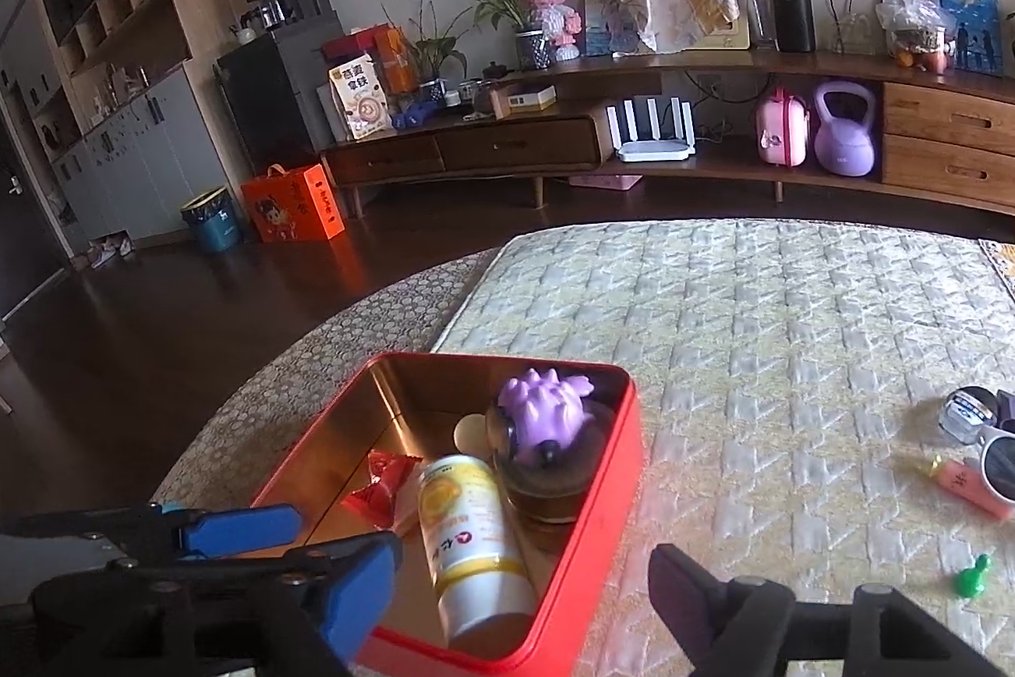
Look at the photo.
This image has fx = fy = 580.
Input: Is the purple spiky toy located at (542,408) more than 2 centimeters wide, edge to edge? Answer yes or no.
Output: yes
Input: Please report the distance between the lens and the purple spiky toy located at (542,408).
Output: 297 millimeters from the camera.
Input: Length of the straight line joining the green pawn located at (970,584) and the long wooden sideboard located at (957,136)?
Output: approx 1464 millimeters
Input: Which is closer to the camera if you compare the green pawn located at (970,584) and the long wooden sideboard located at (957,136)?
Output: Going with the green pawn.
